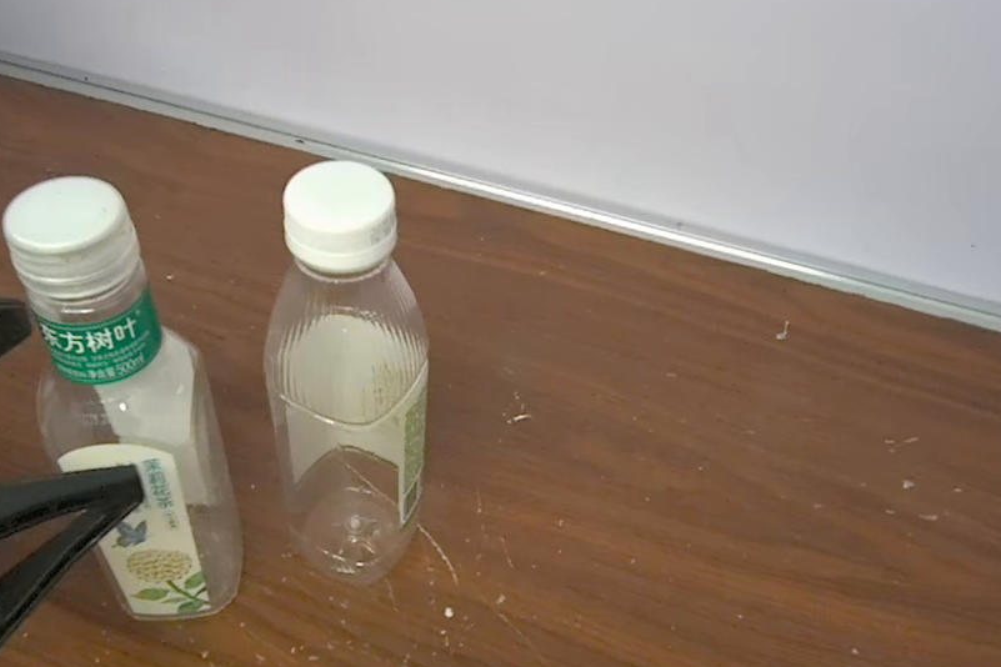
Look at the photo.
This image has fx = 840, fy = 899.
What does the white cap at (341,200) measure across, in m? Just the number.

0.040

What width must the gripper clear to close on the plain bottle at (350,341), in m? Just the number.

0.068

Measure how far the plain bottle at (350,341) and the white cap at (341,200) are from each other. Measure in m. Just the number.

0.050

